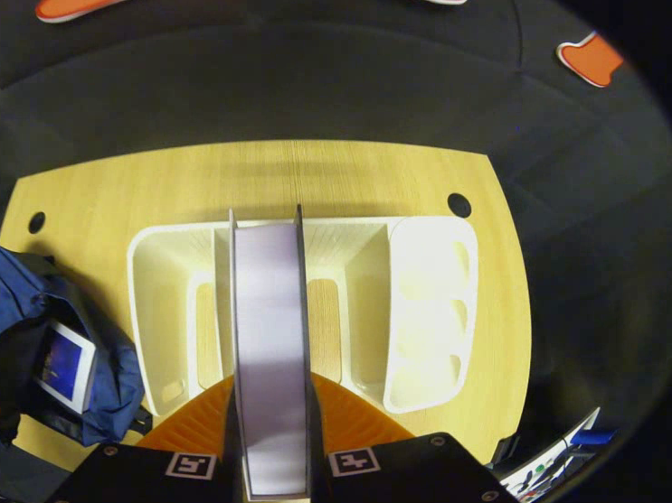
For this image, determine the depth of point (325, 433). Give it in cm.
I'd estimate 8.5 cm.
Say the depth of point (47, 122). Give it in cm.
Looks like 21.0 cm.
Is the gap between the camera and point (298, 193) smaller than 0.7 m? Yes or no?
yes
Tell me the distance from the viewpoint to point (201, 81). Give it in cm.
Somewhere near 23.9 cm.
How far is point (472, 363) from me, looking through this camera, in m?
Roughly 0.405 m.
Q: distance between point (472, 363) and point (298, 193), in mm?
Close to 414 mm.
